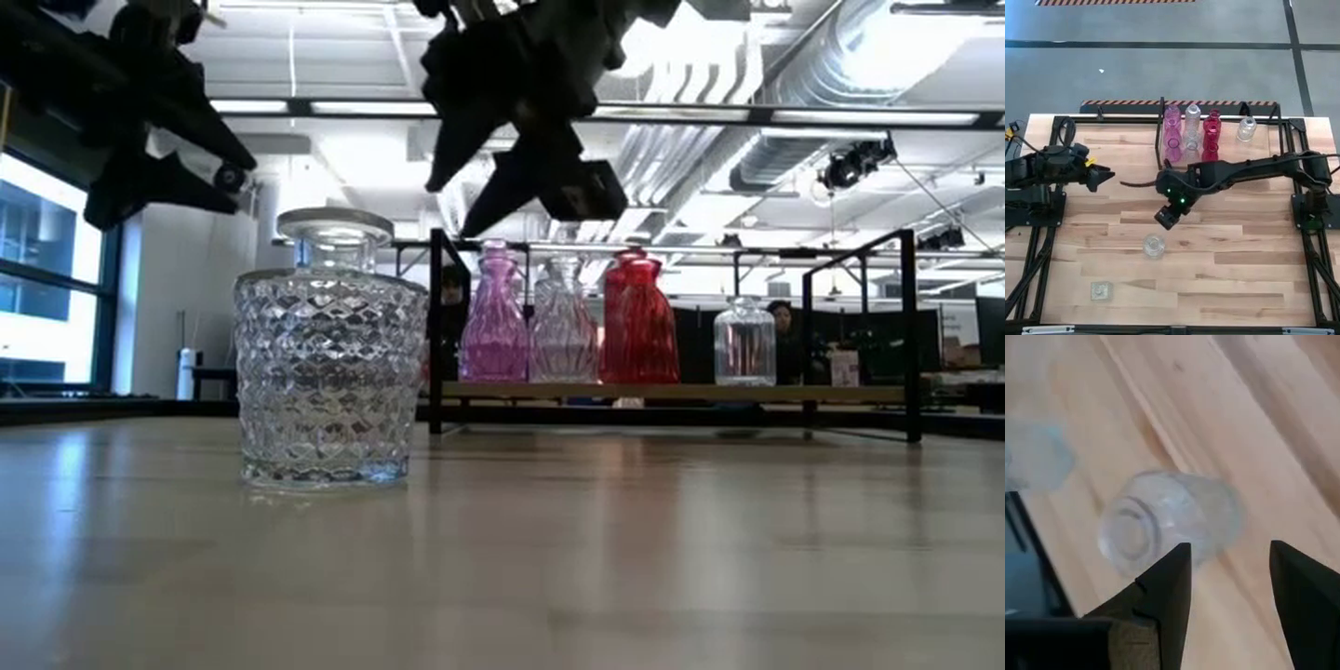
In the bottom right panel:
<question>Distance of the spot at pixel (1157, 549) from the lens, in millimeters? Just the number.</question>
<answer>170</answer>
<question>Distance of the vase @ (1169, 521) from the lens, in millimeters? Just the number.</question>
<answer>169</answer>
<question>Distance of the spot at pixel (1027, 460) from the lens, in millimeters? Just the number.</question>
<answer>311</answer>
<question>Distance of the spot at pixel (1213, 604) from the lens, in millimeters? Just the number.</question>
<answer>261</answer>
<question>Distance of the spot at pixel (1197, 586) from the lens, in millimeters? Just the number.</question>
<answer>269</answer>
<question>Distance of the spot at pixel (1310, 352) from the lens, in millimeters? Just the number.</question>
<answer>193</answer>
